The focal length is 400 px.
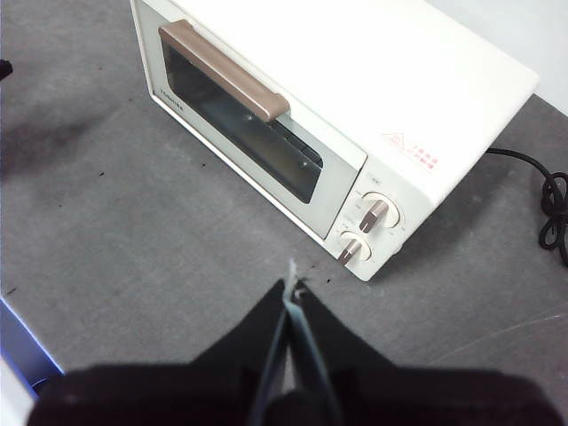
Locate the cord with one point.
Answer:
[552, 204]

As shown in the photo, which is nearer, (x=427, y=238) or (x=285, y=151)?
(x=285, y=151)

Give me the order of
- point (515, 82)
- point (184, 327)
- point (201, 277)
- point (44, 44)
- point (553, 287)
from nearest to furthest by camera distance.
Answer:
point (515, 82) → point (184, 327) → point (201, 277) → point (553, 287) → point (44, 44)

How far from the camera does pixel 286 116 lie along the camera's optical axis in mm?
352

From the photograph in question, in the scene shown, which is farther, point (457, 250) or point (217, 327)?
point (457, 250)

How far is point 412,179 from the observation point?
300mm

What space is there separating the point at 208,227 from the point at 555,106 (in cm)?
62.4

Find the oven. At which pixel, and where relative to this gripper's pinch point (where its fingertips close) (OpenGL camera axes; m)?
[355,80], offset (0.054, 0.137, -0.203)

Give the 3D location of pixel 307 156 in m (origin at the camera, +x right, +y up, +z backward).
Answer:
(0.015, 0.051, -0.369)

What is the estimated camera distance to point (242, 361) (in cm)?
7.9

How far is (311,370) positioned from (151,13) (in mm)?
407

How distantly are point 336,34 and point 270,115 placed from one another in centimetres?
10.7

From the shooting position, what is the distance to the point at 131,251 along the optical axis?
0.444m

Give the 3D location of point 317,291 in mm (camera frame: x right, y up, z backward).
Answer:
(30, -92, -458)

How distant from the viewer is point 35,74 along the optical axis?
542 mm

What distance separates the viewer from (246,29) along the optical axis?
34.6 centimetres

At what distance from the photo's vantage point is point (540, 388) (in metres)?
0.444

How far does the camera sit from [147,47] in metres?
0.445

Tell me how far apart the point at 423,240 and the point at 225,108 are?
0.294 m
